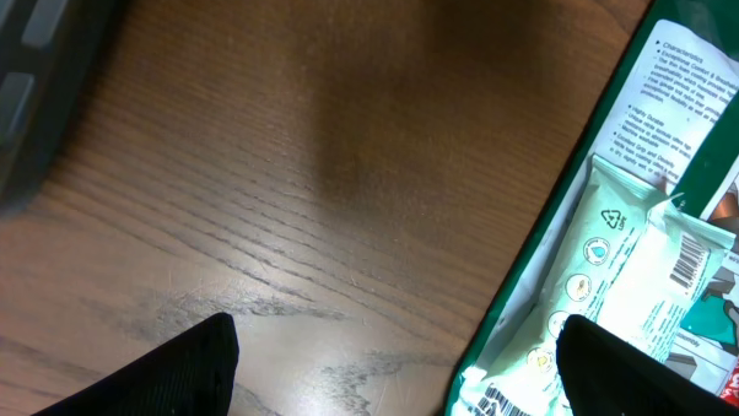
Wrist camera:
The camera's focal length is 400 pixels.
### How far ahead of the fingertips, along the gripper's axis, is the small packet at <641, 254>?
Approx. 3.3 inches

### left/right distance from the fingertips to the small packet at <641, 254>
Right 4.6 inches

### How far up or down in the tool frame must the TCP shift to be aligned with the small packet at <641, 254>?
Down 1.4 inches

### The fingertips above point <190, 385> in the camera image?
Yes

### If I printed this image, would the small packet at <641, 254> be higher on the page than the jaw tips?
Yes

